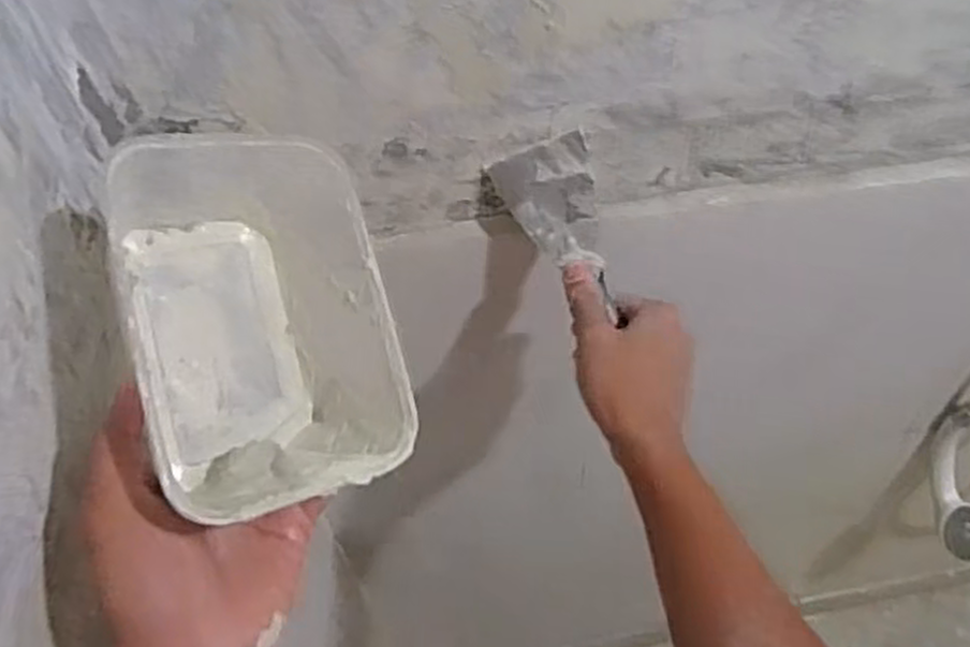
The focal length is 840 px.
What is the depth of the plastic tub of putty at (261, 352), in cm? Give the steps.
Endpoints: (210, 133), (295, 506)
True size ≈ 18.7 cm
Size in pixels = √((295 - 210)² + (506 - 133)²) = 383 px
Distance from the camera = focal length × true size / size in pixels = 840 × 18.7 / 383 = 41.0 cm
